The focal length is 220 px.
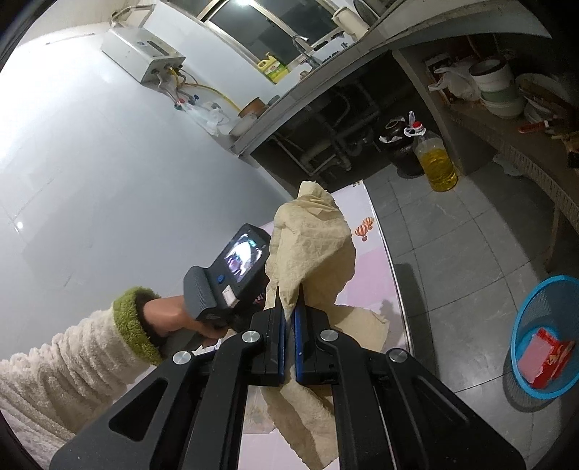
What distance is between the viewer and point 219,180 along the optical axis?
1.035m

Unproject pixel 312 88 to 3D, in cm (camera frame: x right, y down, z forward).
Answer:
(12.5, -73.1, 90.3)

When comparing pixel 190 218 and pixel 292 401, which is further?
pixel 190 218

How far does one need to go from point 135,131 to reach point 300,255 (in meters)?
1.034

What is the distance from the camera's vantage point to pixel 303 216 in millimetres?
130

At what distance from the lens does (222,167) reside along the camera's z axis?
1.086 metres

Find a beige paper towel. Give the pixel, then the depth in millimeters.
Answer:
(311,246), 119 millimeters

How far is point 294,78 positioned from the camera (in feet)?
4.225

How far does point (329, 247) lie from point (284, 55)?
1.787 metres

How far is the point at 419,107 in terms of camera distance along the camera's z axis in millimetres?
1034

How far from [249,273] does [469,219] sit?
2.927 feet

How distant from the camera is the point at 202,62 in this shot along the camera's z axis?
122.6 cm

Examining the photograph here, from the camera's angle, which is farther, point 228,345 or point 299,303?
point 299,303

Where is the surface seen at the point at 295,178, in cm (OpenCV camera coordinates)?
(6.1, -42.7, 155.4)

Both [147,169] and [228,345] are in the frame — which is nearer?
[228,345]

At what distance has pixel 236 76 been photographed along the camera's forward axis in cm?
132.6

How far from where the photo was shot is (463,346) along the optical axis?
0.433 m

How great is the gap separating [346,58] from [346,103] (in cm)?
41.9
